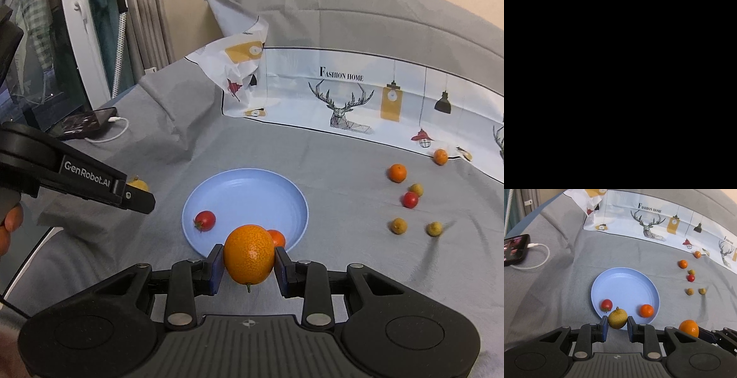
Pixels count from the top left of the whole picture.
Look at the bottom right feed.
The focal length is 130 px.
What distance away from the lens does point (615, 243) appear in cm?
50.2

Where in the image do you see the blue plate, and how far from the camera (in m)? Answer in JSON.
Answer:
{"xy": [625, 284], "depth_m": 0.384}

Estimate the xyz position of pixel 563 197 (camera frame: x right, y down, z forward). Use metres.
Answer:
(-0.194, -0.302, 0.323)

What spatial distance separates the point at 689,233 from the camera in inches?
24.79

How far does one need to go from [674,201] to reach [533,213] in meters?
0.64

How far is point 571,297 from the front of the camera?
1.088 feet

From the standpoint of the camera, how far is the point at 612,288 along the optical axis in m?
0.37

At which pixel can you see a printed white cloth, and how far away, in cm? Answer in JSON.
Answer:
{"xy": [655, 222], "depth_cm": 61.5}

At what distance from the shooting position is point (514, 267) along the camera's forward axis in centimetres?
16.9

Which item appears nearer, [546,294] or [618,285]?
[546,294]

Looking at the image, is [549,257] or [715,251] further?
[715,251]

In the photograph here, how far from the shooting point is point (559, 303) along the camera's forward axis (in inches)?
11.48

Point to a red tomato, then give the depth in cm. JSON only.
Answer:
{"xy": [690, 278], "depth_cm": 46.0}

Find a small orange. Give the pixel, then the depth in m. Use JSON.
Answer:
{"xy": [646, 310], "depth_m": 0.323}

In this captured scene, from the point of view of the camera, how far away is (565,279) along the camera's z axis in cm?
34.6

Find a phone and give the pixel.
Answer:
(505,251)

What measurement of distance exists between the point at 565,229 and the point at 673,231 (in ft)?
1.93

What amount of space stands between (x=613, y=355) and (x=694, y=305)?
44.2cm

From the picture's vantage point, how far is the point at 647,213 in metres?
0.58

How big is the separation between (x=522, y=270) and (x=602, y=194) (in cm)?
51.8

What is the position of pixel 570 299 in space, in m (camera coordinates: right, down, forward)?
(-0.139, 0.044, 0.326)

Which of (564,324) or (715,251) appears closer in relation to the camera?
(564,324)

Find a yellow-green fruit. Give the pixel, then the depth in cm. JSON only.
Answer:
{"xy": [618, 318], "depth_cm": 13.5}
